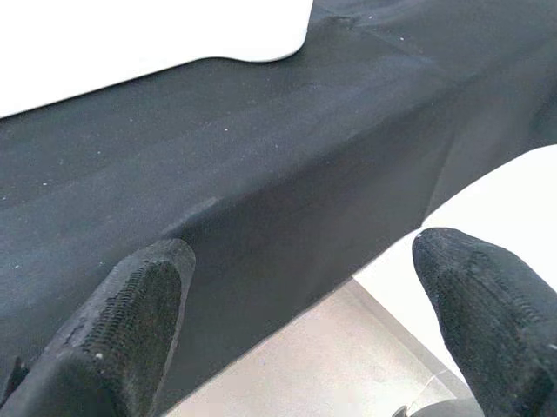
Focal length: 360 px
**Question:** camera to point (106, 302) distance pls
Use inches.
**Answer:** Roughly 2.7 inches from the viewpoint.

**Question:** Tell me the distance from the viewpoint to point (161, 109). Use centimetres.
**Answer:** That's 16.9 centimetres.

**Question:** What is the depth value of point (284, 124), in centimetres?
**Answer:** Maybe 16.4 centimetres.

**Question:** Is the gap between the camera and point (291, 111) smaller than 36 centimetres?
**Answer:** yes

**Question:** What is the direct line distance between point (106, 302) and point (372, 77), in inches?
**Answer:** The distance is about 7.0 inches.

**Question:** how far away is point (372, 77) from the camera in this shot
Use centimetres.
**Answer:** Approximately 19.7 centimetres.

